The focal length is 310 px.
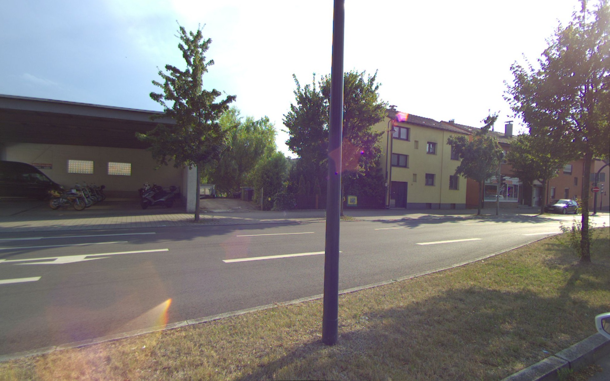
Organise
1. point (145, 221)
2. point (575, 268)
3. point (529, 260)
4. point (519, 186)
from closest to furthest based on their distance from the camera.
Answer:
point (575, 268) < point (529, 260) < point (145, 221) < point (519, 186)

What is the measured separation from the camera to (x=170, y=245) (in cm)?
803

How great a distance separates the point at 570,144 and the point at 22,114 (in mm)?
23192

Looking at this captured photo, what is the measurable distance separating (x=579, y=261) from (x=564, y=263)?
0.50m

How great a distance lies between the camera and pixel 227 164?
2674 cm

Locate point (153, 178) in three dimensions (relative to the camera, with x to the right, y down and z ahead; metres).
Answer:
(-16.50, -1.45, 33.56)

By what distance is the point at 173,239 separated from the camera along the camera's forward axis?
353 inches

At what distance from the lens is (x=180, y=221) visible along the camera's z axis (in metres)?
13.4

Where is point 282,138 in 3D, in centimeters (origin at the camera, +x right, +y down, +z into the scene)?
(-142, -299, 1805)

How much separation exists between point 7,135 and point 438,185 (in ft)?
121

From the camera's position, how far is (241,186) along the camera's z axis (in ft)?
83.0

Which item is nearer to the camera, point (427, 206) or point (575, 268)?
point (575, 268)

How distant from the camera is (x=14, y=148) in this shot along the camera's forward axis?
2861cm

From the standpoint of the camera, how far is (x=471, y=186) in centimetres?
3349

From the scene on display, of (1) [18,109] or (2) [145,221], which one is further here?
(1) [18,109]

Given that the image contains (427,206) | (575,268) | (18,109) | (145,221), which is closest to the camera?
(575,268)

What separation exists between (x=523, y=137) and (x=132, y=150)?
113ft

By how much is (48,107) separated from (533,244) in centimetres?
1950

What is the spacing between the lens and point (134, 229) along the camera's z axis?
10.8m

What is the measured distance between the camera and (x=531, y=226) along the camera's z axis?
14.6m

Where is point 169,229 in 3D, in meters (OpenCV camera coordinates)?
(-4.77, 1.23, 10.79)

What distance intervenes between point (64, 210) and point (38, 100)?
16.3 ft

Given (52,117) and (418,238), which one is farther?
(52,117)
